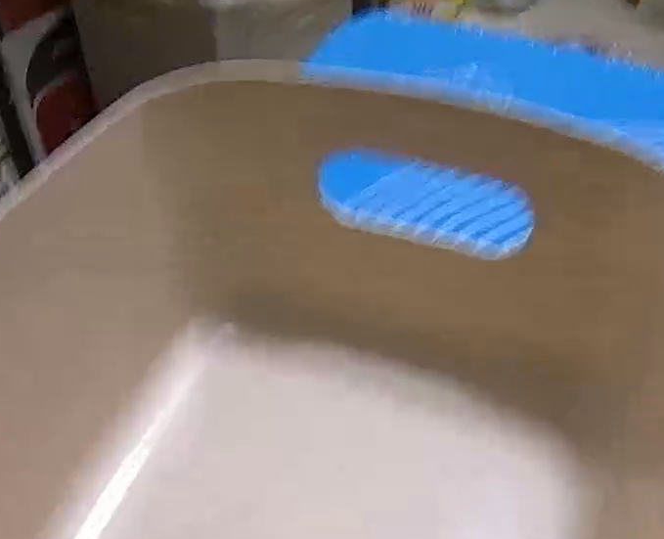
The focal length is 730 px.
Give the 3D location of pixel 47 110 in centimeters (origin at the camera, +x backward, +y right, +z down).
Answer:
(-104.3, -43.0, -25.6)

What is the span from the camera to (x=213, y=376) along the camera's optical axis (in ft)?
1.004

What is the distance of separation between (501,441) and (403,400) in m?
0.043

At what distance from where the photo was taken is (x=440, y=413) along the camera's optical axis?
11.35 inches

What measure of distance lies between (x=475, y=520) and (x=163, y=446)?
12.6cm

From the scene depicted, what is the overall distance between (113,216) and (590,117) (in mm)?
327

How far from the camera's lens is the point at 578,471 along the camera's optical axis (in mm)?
260

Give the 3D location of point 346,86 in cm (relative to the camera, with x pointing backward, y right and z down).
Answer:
(-25.0, 0.5, -6.4)

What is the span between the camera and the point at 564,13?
167.2cm

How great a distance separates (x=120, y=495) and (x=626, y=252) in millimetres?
206

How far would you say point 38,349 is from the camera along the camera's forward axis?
23.1cm

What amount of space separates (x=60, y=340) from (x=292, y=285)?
103mm

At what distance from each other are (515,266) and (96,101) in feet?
3.206

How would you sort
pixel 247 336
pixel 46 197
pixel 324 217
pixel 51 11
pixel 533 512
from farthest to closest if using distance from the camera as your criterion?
pixel 51 11 → pixel 247 336 → pixel 324 217 → pixel 533 512 → pixel 46 197

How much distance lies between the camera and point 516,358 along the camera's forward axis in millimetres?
284

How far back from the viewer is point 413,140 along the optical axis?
25.3 centimetres

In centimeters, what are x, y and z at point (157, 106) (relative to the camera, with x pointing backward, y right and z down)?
(-25.5, -6.2, -6.0)

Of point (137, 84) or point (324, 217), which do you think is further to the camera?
point (137, 84)

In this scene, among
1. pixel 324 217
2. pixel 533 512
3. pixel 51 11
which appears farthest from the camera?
pixel 51 11

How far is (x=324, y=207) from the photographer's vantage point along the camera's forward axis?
0.927 feet

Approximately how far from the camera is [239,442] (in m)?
0.282

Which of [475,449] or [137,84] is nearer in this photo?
[475,449]

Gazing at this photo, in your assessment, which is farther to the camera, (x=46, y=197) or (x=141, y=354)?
(x=141, y=354)
